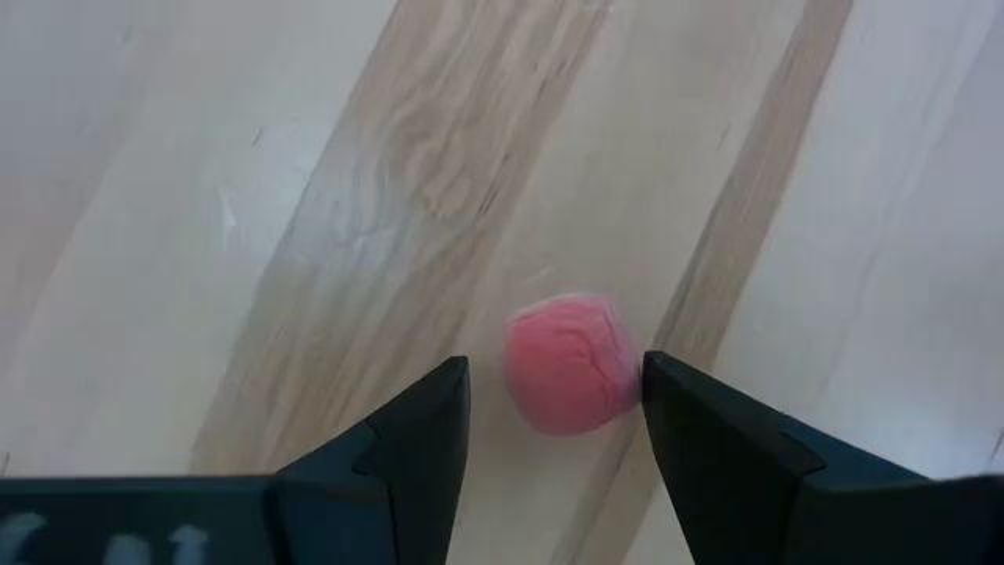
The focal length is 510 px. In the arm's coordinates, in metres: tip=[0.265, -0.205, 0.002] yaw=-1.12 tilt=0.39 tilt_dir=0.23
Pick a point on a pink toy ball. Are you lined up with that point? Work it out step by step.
Pink toy ball: at (571, 366)
Going straight down, the gripper lands at: (550, 373)
Gap right in the image ≈ 0.005 m
Gap up in the image ≈ 0.002 m
Image right, in the arm's axes = (cos(yaw), sin(yaw)) = (cos(-1.12), sin(-1.12)) = (0.436, -0.900)
Image up, in the arm's axes = (-sin(yaw), cos(yaw)) = (0.900, 0.436)
Move = gap right × image right + gap up × image up = 0.005 × (0.436, -0.900) + 0.002 × (0.900, 0.436) = (0.004, -0.004) m
Goal = tip + move = (0.265, -0.205) + (0.004, -0.004) = (0.269, -0.209) m
Distance to move = √(0.004² + (-0.004)²) = 0.006 m
Lined up (within 0.02 m)? 0.006 < 0.02, so yes
